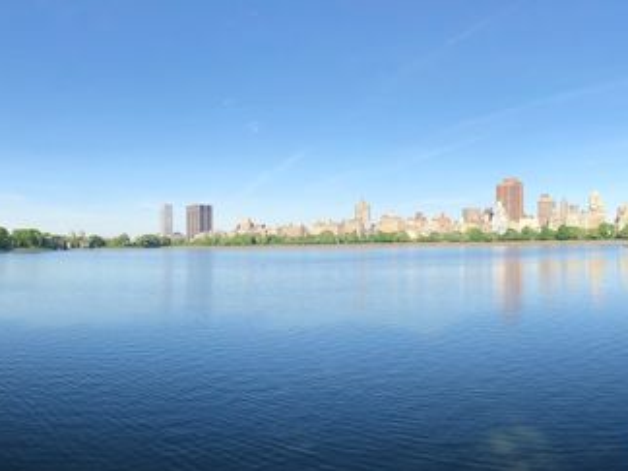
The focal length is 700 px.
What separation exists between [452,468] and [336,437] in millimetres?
3746

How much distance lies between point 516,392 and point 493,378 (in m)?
2.33

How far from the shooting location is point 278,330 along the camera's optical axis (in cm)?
4059

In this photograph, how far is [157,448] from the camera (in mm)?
19097

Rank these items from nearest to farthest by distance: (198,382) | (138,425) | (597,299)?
(138,425), (198,382), (597,299)

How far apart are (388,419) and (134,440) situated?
279 inches

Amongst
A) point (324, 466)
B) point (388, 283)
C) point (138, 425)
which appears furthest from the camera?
point (388, 283)

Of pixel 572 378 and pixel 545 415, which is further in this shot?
pixel 572 378

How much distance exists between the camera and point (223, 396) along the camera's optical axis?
24.6 m

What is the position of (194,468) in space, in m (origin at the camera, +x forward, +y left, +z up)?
(17.56, 2.84, -5.67)

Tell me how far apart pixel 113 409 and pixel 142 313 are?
1170 inches

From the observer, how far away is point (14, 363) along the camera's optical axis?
107 ft

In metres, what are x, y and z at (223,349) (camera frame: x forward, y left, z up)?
(34.47, 4.21, -5.49)

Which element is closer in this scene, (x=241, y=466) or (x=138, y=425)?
(x=241, y=466)

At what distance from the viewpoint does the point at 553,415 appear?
65.7ft

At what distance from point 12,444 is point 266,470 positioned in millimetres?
7532

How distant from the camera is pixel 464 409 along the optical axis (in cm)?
2130

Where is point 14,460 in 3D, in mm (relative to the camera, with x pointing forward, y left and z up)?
(18772, 7485, -5694)

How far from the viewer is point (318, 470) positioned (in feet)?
55.3

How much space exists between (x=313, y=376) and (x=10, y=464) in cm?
1156

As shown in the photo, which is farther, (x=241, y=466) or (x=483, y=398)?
(x=483, y=398)

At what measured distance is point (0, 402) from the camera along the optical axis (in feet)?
82.3
